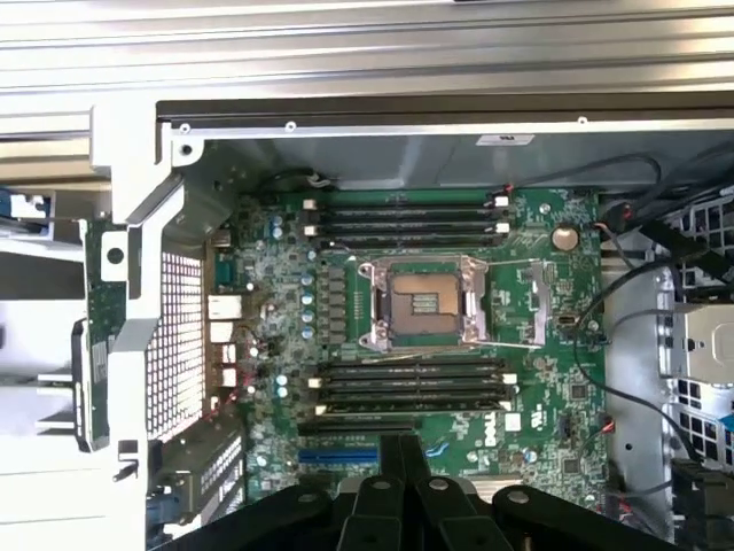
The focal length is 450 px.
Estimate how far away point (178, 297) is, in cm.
28.3
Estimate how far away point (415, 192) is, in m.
0.36
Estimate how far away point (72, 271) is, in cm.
32.5
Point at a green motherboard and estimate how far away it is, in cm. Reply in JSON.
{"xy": [416, 310], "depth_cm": 35.5}
